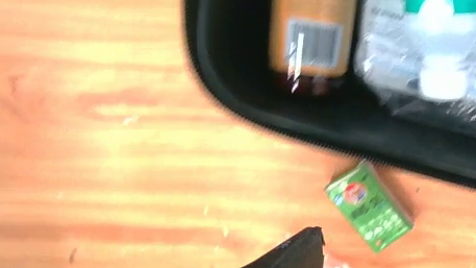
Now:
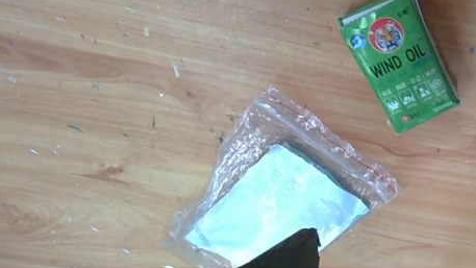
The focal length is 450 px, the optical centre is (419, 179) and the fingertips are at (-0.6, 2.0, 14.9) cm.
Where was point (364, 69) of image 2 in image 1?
[346, 214]
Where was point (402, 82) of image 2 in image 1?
[372, 219]
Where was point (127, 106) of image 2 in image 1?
[194, 259]
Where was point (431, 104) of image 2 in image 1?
[394, 230]
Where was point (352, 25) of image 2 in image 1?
[334, 189]
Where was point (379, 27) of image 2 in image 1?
[351, 188]
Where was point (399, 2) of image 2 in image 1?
[361, 172]
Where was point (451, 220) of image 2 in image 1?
out of view
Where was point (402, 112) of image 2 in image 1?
[375, 238]
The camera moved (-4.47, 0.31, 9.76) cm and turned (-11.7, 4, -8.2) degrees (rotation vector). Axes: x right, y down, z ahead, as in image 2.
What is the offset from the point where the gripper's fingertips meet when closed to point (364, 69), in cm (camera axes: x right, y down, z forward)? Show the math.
Same point in image 1: (346, 214)
Lens distortion: small
Without the rotation = (346, 214) rotated by (11.7, -4, 8.2) degrees = (315, 108)
Parallax in x = 315 - 364 = -49 px
Pixels from centre = 315 - 419 = -104 px
Depth = (focal length * move right - pixels from centre * move ahead) / parallax = (450 * (-4.47) - (-104) * 9.76) / (-49) = (-2011.5 - (-1015.04)) / (-49) = -996.46 / (-49) = 20.3 cm
Right of the camera = (x - centre x) * depth / focal length = (364 - 419) * 20.3 / 450 = -2.5 cm
Down from the camera = (y - centre y) * depth / focal length = (69 - 179) * 20.3 / 450 = -5.0 cm
Offset = (right, down, depth) - fingertips = (-2.5, -5.0, 20.3) - (-0.6, 2.0, 14.9) = (-1.9, -7.0, 5.4) cm
Is that point where the fingertips would close? no
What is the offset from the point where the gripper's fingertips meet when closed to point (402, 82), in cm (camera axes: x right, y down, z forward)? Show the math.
Same point in image 1: (372, 219)
Lens distortion: small
Without the rotation = (372, 219) rotated by (11.7, -4, 8.2) degrees = (341, 117)
Parallax in x = 341 - 402 = -61 px
Pixels from centre = 341 - 419 = -78 px
Depth = (focal length * move right - pixels from centre * move ahead) / parallax = (450 * (-4.47) - (-78) * 9.76) / (-61) = (-2011.5 - (-761.28)) / (-61) = -1250.22 / (-61) = 20.5 cm
Right of the camera = (x - centre x) * depth / focal length = (402 - 419) * 20.5 / 450 = -0.8 cm
Down from the camera = (y - centre y) * depth / focal length = (82 - 179) * 20.5 / 450 = -4.4 cm
Offset = (right, down, depth) - fingertips = (-0.8, -4.4, 20.5) - (-0.6, 2.0, 14.9) = (-0.2, -6.4, 5.6) cm
Is that point where the fingertips would close? no
